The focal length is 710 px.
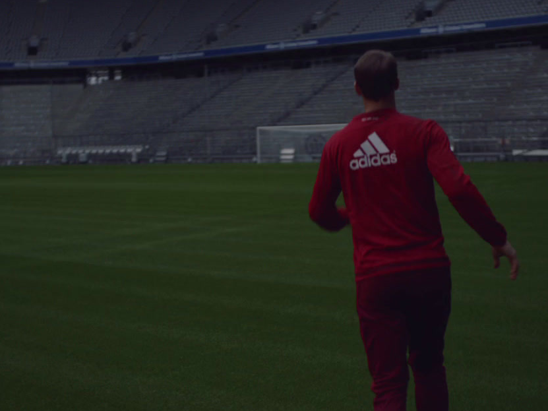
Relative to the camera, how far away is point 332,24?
47.7 m

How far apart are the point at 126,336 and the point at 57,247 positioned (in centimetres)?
531

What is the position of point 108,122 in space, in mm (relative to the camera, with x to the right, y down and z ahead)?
(-11964, -5954, 51899)

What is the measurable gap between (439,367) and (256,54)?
4917cm

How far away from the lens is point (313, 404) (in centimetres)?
429

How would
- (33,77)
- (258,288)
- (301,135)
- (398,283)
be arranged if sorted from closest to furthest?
(398,283) < (258,288) < (301,135) < (33,77)

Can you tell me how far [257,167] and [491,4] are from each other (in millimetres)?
18306

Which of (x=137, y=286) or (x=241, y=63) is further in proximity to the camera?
(x=241, y=63)

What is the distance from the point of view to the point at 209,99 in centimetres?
5010

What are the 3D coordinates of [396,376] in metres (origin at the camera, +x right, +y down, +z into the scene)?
(0.52, 0.73, 2.97)

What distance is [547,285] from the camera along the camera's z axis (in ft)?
24.2

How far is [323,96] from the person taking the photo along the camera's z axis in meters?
44.4

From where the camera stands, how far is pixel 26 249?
10.6 m

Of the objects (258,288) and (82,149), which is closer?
(258,288)

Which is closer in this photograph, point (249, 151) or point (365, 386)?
point (365, 386)

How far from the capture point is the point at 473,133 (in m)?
34.1

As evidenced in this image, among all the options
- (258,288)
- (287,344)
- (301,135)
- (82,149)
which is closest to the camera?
(287,344)

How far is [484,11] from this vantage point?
138 ft

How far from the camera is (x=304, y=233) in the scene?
38.4 ft

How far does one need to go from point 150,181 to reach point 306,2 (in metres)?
29.6

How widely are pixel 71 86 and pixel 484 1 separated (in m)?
32.6

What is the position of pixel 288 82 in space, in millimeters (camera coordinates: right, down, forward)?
(973, -8210, 48351)

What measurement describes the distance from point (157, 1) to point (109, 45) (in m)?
6.41
